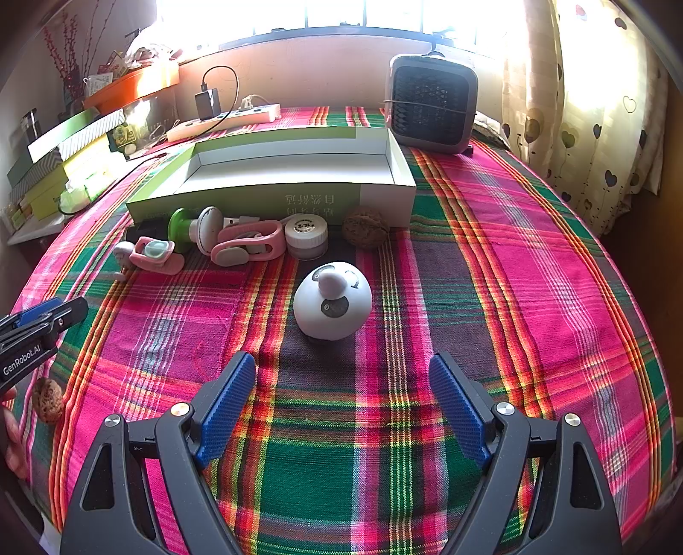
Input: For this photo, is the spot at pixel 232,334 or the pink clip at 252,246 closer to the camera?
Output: The spot at pixel 232,334.
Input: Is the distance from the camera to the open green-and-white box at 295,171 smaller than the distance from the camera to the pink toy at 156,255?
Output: No.
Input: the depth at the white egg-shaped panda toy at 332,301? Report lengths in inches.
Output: 5 in.
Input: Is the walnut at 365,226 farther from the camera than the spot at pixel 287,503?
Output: Yes.
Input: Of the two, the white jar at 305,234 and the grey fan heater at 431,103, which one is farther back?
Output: The grey fan heater.
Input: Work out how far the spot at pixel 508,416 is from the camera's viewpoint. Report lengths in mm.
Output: 61 mm.
